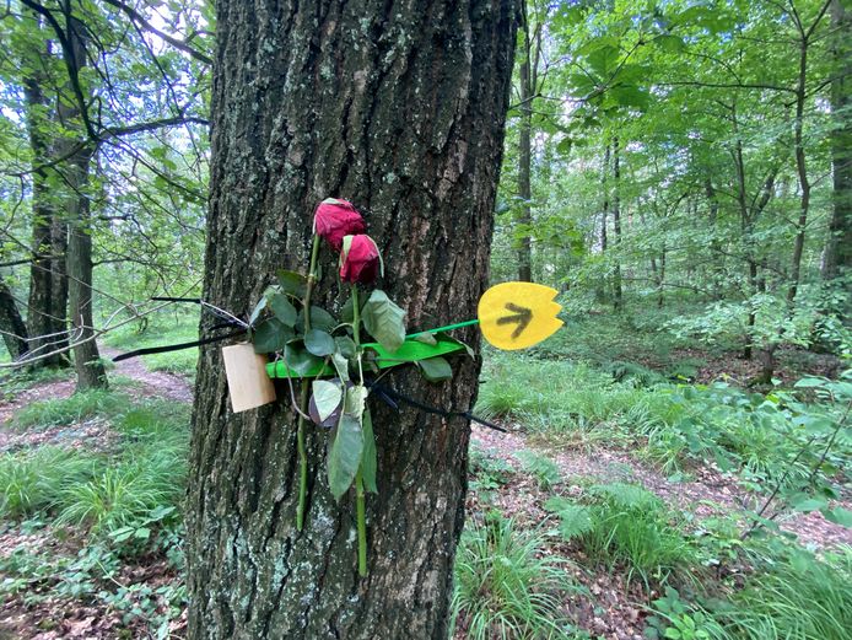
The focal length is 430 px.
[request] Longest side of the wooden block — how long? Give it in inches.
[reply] Around 2.9 inches
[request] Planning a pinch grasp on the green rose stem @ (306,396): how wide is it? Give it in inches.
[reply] Around 0.2 inches
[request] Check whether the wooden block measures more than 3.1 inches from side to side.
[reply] No
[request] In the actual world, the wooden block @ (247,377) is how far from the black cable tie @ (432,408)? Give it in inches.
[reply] Around 8.6 inches
